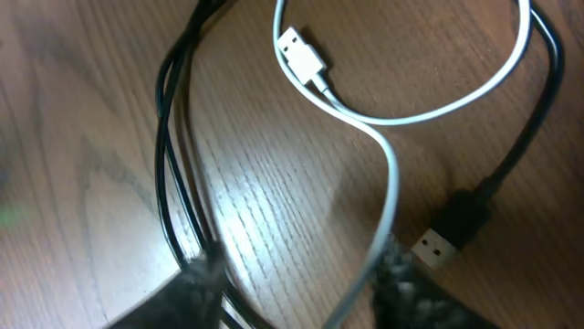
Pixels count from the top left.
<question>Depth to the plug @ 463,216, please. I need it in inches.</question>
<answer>5.0 inches</answer>
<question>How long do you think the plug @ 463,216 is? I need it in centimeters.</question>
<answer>3.8 centimeters</answer>
